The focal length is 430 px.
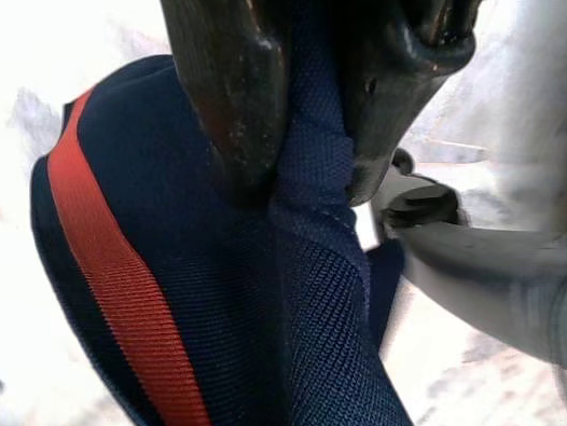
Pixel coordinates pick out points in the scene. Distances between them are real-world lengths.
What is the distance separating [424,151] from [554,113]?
0.28 m

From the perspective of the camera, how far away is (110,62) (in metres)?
0.73

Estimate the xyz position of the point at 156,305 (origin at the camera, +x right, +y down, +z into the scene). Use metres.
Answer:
(-0.028, 0.021, 0.095)

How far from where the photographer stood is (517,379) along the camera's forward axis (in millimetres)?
1039

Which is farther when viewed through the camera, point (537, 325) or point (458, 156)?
point (458, 156)

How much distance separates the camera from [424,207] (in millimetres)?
453

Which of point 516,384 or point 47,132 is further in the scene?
point 516,384

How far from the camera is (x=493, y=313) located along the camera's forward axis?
325 millimetres

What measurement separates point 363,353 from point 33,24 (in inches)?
32.72

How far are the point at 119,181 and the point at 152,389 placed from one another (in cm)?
6.0

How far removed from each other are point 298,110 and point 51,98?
80.9 cm

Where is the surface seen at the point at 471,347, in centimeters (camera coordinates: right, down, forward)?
(43.6, 31.3, 99.2)

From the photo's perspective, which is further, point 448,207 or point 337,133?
point 448,207

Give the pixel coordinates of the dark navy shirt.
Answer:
(296, 311)

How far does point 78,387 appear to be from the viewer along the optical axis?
35.97 inches

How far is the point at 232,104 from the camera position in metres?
0.06

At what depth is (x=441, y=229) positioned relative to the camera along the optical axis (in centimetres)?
41.4

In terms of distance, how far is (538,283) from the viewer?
0.29 m
